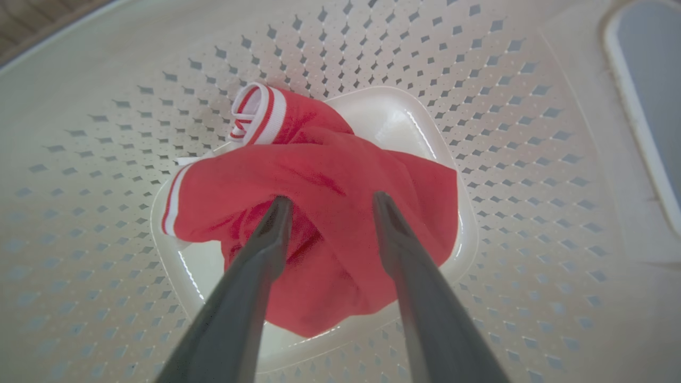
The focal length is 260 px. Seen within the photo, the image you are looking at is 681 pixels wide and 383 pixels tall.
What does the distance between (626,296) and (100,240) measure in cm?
29.9

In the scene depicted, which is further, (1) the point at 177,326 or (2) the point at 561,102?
(1) the point at 177,326

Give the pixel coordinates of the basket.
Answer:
(478, 106)

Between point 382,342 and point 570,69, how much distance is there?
0.220 meters

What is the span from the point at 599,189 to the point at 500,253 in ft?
0.316

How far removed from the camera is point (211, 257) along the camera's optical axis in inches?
9.38

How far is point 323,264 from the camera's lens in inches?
5.61

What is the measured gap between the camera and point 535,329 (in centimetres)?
16.0

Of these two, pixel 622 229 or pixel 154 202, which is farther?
pixel 154 202

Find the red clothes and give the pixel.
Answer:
[319,175]

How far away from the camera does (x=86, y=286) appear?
0.475 feet

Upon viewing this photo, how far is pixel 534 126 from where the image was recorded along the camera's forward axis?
0.154 meters

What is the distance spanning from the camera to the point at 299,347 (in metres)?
0.233

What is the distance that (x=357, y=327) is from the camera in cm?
23.6

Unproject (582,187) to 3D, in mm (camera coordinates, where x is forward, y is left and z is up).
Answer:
(141, -136, -2)

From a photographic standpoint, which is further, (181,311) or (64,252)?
(181,311)

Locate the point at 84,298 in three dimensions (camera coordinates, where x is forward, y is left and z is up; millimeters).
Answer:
(141, 144, -64)

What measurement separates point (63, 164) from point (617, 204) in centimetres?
28.7

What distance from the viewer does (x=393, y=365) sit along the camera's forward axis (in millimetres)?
189
